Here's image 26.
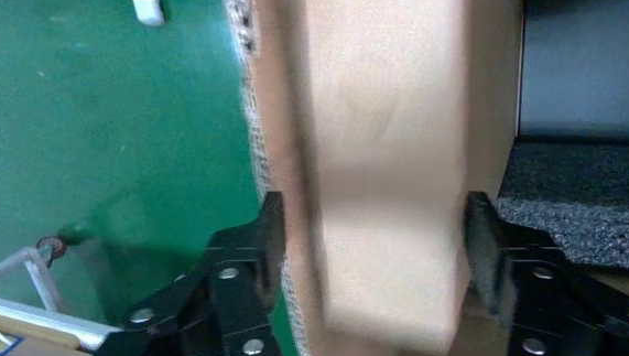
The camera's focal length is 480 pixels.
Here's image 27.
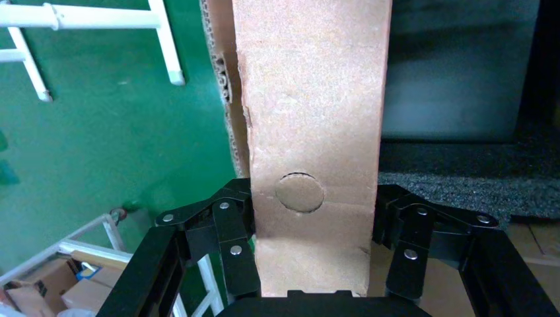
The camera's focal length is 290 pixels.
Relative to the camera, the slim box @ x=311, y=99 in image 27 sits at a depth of 11.4 cm.
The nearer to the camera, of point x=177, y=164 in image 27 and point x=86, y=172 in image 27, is point x=177, y=164 in image 27.
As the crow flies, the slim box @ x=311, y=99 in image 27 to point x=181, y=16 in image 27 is 96.7 cm.
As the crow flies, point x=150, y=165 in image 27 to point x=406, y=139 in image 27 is 119.8 cm.
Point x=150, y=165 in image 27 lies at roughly 132.7 cm from the camera.
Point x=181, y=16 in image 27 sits 91.0 cm from the camera.
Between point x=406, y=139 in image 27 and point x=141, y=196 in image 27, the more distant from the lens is point x=141, y=196 in image 27.
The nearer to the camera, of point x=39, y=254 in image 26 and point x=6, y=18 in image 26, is point x=6, y=18 in image 26.
